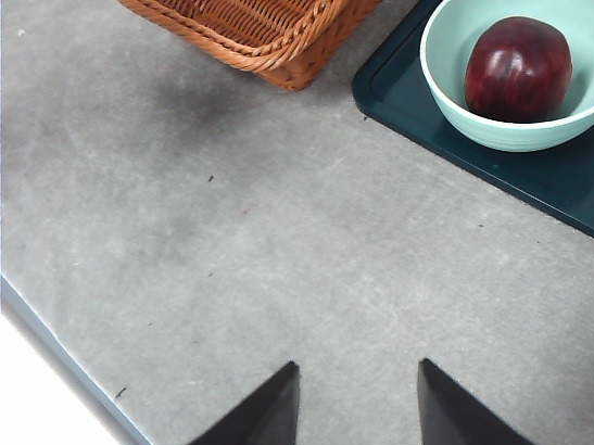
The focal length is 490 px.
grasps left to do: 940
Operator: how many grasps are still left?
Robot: 940 grasps
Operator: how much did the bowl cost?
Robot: i can't tell the bowl's price from a photo.
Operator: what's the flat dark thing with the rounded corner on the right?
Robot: it looks like a dark tray.
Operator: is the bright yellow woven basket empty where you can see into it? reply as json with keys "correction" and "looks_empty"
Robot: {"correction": "the woven basket is brown, not bright yellow", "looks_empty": true}
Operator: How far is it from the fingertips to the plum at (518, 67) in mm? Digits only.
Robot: 221
